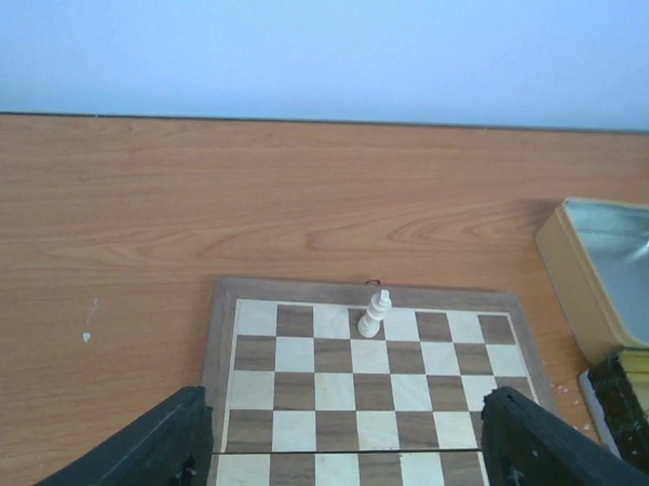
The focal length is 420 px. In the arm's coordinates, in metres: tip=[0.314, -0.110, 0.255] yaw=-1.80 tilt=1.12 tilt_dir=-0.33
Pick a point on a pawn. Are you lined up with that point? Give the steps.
Pawn: pixel (380, 302)
Where the gripper would land if lowered straight down: below the picture
Gap right in the picture ≈ 0.059 m
Gap up in the picture ≈ 0.142 m
Picture right, in the arm's axes = (cos(yaw), sin(yaw)) = (cos(-1.80), sin(-1.80)) = (-0.227, -0.974)
Picture up, in the arm's axes = (-sin(yaw), cos(yaw)) = (0.974, -0.227)
Move = gap right · picture right + gap up · picture up = 0.059 · (-0.227, -0.974) + 0.142 · (0.974, -0.227) = (0.125, -0.090) m
Target = tip + move = (0.314, -0.110) + (0.125, -0.090) = (0.439, -0.200) m
Length of the move = √(0.125² + (-0.090)²) = 0.154 m
Lined up (within 0.02 m)? 0.154 ≥ 0.02, so no
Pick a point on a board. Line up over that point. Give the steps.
Board: pixel (339, 423)
Where the gripper would land if lowered straight down: below the picture
Gap right in the picture ≈ 0.039 m
Gap up in the picture ≈ 0.068 m
Picture right, in the arm's axes = (cos(yaw), sin(yaw)) = (cos(-1.80), sin(-1.80)) = (-0.227, -0.974)
Picture up, in the arm's axes = (-sin(yaw), cos(yaw)) = (0.974, -0.227)
Move = gap right · picture right + gap up · picture up = 0.039 · (-0.227, -0.974) + 0.068 · (0.974, -0.227) = (0.057, -0.053) m
Target = tip + move = (0.314, -0.110) + (0.057, -0.053) = (0.371, -0.163) m
Length of the move = √(0.057² + (-0.053)²) = 0.078 m
Lined up to begin with (within 0.02 m)? 0.078 ≥ 0.02, so no
